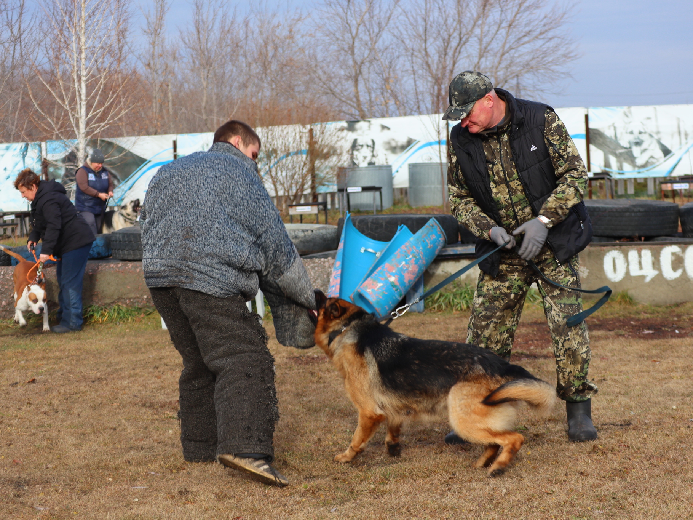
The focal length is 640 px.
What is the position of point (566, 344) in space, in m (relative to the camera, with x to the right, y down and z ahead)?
(1.25, 0.48, 3.65)

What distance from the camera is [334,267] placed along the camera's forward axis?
758 cm

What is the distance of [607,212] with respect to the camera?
335 inches

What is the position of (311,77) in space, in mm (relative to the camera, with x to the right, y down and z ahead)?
(-1626, -8429, 29817)

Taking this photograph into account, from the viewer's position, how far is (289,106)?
17.9m

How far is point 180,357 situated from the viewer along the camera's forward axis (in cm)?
638

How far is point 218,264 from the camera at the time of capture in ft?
10.3

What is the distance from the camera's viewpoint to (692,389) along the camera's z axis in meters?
4.54

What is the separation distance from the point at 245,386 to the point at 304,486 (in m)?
0.59

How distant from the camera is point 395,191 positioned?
687 inches

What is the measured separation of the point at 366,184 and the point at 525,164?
13.4 m

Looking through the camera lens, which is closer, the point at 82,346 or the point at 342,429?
the point at 342,429

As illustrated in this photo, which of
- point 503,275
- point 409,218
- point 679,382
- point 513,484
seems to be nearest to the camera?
point 513,484

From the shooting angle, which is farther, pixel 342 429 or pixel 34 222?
pixel 34 222

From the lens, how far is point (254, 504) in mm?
3028

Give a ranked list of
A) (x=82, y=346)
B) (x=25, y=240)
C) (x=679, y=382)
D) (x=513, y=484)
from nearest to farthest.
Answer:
1. (x=513, y=484)
2. (x=679, y=382)
3. (x=82, y=346)
4. (x=25, y=240)

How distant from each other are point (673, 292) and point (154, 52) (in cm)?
3037

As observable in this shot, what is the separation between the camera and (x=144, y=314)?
8.28 m

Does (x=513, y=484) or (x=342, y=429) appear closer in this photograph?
(x=513, y=484)

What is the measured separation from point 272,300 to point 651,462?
84.5 inches

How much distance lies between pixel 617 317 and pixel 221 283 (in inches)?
223

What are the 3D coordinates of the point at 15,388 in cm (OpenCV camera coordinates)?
(-276, 107, 541)

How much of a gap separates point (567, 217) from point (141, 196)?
15861mm
